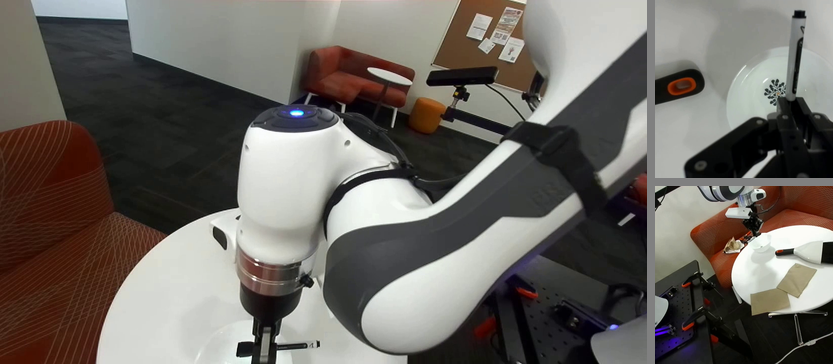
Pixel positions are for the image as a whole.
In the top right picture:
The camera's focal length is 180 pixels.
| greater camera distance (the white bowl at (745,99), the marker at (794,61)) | the white bowl |
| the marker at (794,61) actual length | 7.6 cm |
